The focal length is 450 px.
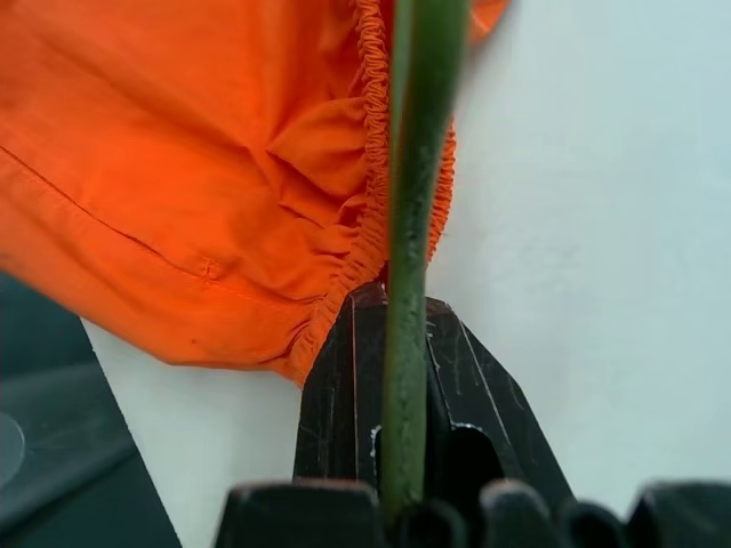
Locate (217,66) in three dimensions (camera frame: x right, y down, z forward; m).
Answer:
(-0.046, -0.066, 0.144)

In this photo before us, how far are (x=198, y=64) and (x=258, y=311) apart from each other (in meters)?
0.08

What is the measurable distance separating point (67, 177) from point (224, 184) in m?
0.05

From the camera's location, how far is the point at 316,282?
122mm

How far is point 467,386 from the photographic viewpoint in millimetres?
63

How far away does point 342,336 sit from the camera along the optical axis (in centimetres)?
7.0

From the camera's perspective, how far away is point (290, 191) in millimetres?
131

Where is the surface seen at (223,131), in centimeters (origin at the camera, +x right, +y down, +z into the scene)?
(-4.2, -4.4, 13.8)

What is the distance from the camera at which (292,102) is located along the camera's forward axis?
13.4cm

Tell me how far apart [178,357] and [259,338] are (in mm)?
24

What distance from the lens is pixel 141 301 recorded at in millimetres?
128

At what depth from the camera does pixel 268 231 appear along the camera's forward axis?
131mm

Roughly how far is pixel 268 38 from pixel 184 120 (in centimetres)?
3.7

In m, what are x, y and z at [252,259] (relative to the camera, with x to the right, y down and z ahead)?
(-0.030, -0.004, 0.128)

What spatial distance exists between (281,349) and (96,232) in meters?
0.07

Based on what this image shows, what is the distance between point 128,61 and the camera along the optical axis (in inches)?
5.70

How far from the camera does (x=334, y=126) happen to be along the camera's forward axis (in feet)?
0.39

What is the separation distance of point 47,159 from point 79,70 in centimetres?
3.1
